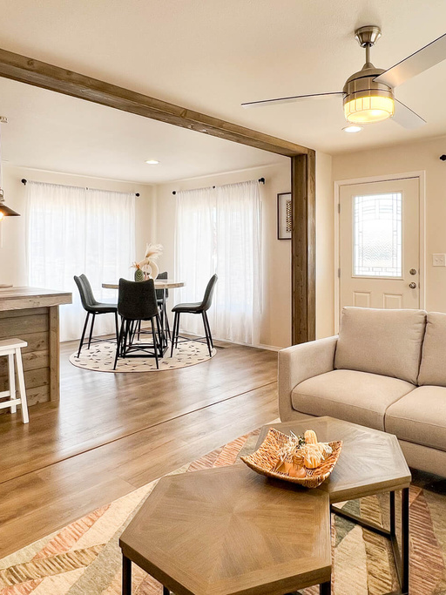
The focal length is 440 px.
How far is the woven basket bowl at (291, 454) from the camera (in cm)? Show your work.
Endpoints: (241, 456), (326, 479)
Actual span ≈ 31.4 cm
Apparent span = √((326 - 241)² + (479 - 456)²) = 88 px
Distance from the camera = focal length · actual span / apparent span = 440 · 31.4 / 88 = 157.0 cm
